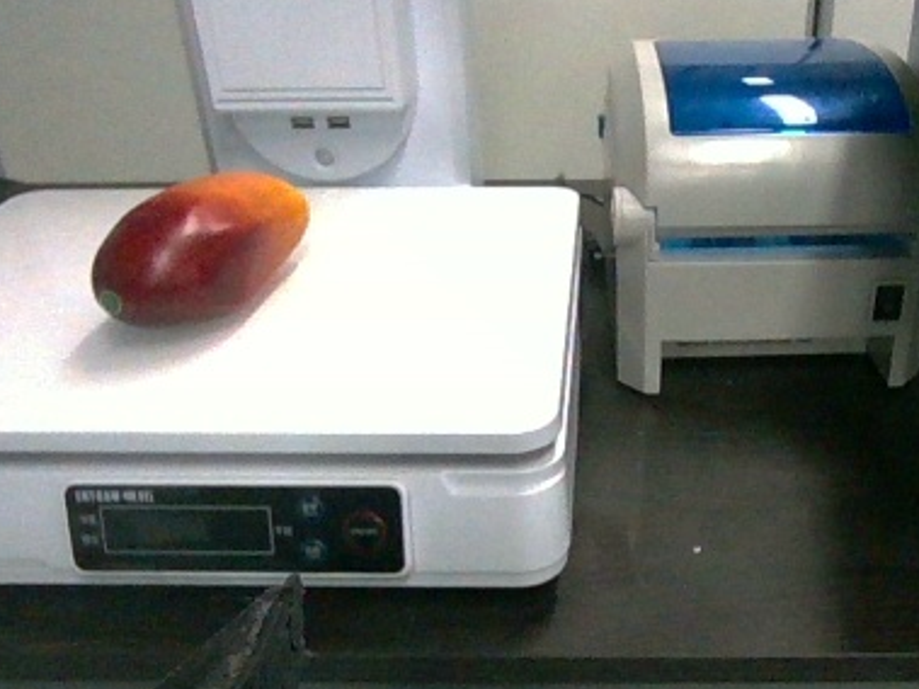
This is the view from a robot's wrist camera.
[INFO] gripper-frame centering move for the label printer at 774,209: right 7.5 cm, then down 10.3 cm
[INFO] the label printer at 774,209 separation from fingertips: 43.0 cm
